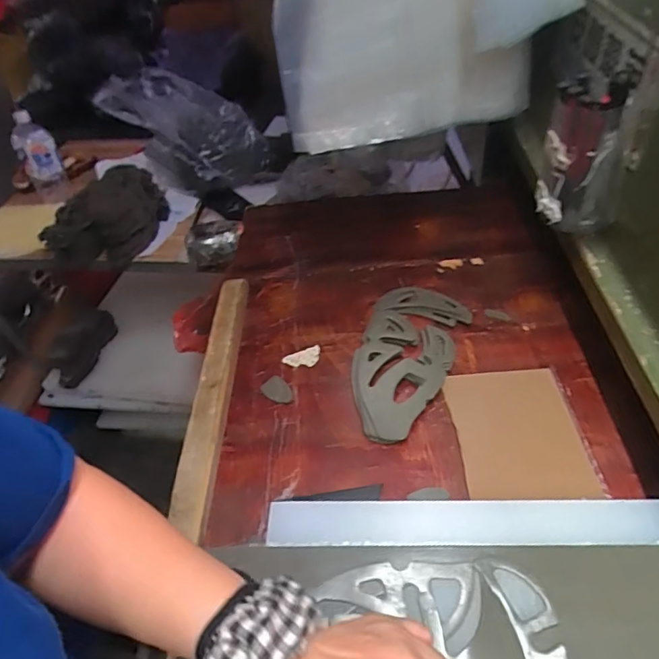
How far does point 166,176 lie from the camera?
1.18 m

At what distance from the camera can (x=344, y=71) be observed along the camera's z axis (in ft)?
1.55

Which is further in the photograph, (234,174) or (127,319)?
(127,319)

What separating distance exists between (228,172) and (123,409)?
0.71 m

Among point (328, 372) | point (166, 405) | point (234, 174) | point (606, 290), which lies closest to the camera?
point (606, 290)

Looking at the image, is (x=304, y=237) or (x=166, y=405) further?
(x=166, y=405)

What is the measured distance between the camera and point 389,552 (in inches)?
14.95

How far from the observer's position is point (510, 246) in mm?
682

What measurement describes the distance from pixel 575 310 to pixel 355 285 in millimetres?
269

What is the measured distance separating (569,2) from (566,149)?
15.5 cm

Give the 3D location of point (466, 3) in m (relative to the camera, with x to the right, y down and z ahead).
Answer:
(0.122, -0.290, 0.437)

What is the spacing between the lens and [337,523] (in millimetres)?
398

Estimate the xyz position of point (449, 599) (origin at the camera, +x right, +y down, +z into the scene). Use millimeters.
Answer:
(86, 194, 353)

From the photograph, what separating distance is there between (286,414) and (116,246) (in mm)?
680

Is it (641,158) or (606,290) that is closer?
(641,158)

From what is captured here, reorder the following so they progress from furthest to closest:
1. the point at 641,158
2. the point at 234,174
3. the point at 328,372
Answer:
the point at 234,174 → the point at 328,372 → the point at 641,158

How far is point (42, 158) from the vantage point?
3.630 ft

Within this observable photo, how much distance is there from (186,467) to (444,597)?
0.841 ft

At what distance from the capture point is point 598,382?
52.0 centimetres

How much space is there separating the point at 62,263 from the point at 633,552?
111.3 cm

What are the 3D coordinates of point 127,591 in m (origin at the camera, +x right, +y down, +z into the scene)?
(-0.117, 0.152, 0.285)

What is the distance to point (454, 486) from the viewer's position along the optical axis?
0.46 meters

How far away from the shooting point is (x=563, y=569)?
0.36 m
